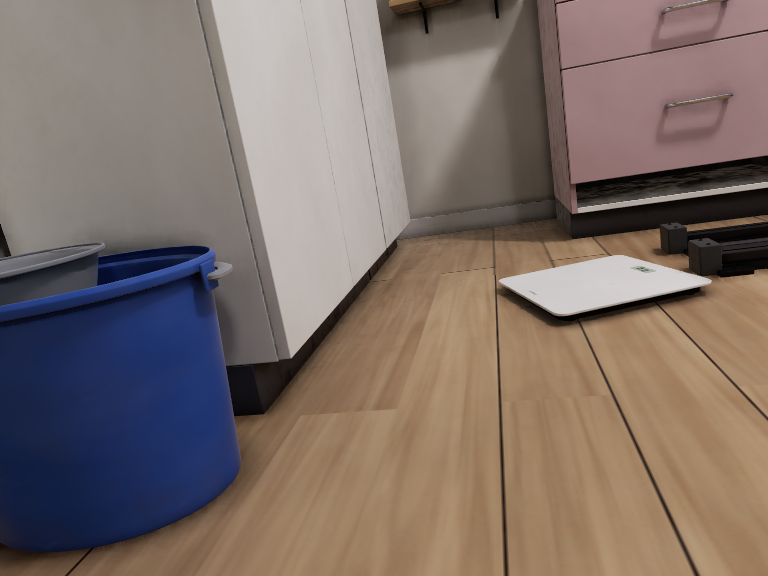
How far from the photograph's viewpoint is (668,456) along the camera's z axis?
1.829 feet

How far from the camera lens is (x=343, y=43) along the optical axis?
128.6cm

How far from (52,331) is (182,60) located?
379 millimetres

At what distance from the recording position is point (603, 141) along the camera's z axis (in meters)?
1.470

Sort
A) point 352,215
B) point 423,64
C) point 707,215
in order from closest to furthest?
point 352,215 → point 707,215 → point 423,64

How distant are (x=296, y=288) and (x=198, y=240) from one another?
157 millimetres

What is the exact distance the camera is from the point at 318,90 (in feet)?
3.449

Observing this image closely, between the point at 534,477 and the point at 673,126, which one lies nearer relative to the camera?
the point at 534,477

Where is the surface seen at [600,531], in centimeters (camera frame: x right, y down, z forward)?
(18.6, 20.9, 47.4)

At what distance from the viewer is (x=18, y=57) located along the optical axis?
0.730 m

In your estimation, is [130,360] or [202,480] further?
[202,480]

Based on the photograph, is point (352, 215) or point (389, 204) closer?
point (352, 215)

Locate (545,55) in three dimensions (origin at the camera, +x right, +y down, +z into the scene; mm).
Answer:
(512, -737, 1750)

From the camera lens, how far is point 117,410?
0.535m

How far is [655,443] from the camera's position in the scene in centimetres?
58.2

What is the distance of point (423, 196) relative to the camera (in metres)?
2.068

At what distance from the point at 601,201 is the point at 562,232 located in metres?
0.177

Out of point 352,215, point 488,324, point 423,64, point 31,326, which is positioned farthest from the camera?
point 423,64

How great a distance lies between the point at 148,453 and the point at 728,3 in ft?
5.172

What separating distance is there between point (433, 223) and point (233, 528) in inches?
64.03

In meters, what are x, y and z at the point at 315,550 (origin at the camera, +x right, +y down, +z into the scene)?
(-0.063, 0.243, 0.511)

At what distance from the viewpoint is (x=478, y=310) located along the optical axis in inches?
43.96

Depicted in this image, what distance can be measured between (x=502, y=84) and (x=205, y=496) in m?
1.718
